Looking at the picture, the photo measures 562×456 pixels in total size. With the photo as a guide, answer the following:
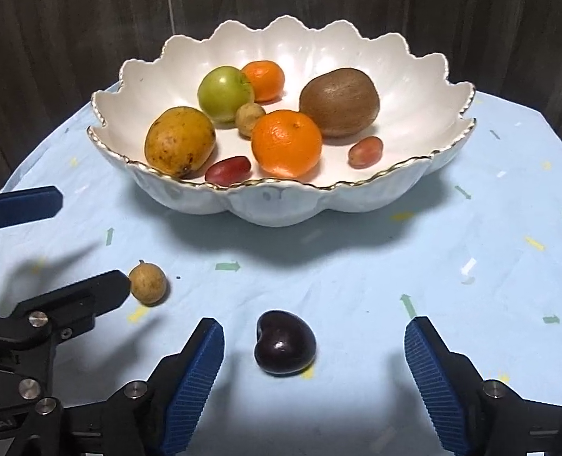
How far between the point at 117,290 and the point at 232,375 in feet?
0.210

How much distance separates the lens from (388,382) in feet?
0.441

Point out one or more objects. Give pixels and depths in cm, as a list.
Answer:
- blue-clothed worktop [499,294]: 15.8 cm
- scalloped white bowl [387,188]: 15.0 cm

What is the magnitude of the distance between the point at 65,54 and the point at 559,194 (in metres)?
0.679

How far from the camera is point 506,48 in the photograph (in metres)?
0.347

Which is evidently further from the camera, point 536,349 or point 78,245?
point 78,245

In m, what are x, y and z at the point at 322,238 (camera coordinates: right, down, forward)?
(0.024, 0.006, 0.196)

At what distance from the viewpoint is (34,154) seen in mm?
276

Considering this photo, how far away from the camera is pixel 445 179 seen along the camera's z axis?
0.746 ft

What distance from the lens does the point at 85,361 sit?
0.146 meters

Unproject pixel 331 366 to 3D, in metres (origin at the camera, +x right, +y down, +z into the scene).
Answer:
(0.022, 0.064, 0.143)

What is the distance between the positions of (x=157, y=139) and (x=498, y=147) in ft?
0.937

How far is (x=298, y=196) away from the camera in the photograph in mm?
138

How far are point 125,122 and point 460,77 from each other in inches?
20.08

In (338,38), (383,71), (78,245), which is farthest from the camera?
(338,38)

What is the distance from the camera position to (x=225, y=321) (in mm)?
163

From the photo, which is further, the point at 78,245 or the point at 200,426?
the point at 78,245

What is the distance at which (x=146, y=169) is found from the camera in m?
0.139
